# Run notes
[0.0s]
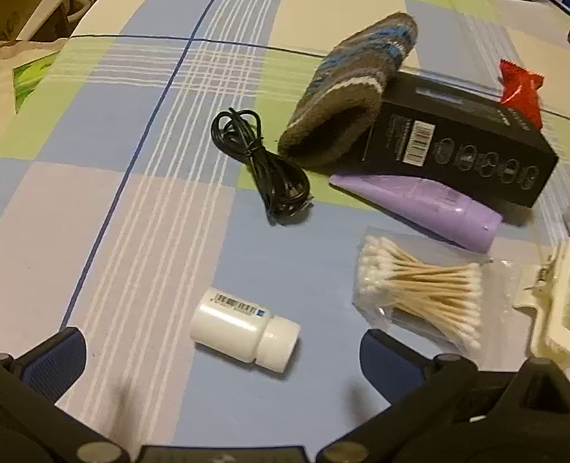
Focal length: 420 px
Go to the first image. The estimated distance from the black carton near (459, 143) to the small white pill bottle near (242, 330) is 0.167 m.
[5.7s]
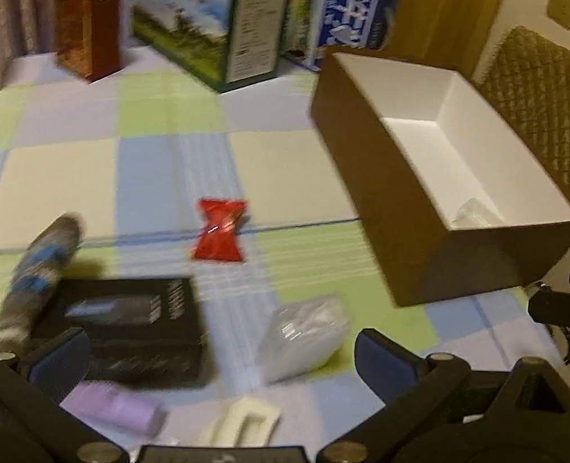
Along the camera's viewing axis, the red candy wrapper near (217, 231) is 0.399 m out.
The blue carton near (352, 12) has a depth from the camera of 0.603 m.
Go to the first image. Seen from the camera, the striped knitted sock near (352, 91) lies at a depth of 0.223 m.
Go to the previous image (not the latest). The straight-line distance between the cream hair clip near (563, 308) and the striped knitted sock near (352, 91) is 0.175 m.
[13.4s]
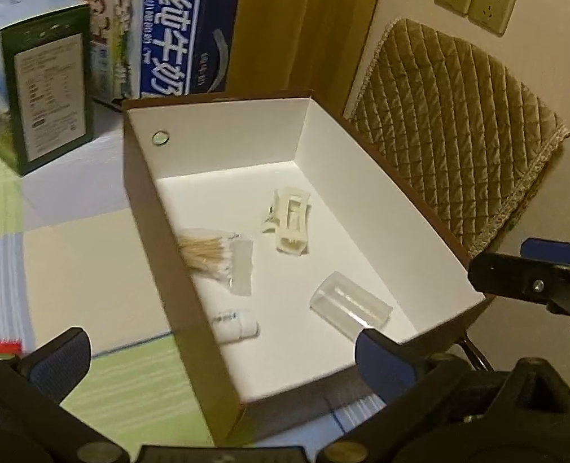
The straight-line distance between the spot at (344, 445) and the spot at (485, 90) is 0.729 m.
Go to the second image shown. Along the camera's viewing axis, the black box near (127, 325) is 0.277 m out.
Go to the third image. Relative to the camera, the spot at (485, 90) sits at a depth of 0.644 m.
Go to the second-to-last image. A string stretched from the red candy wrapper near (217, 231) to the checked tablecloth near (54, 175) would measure 0.212 m.
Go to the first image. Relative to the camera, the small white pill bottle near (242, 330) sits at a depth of 0.181 m.
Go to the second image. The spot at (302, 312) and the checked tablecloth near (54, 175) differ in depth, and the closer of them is the spot at (302, 312).
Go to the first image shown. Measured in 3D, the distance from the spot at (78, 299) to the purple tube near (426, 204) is 0.207 m.
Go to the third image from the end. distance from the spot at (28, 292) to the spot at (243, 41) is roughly 0.282 m
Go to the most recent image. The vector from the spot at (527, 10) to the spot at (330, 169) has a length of 0.484 m.
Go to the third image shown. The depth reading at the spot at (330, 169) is 0.523 m.
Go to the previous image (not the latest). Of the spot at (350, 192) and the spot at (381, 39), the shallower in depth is the spot at (350, 192).
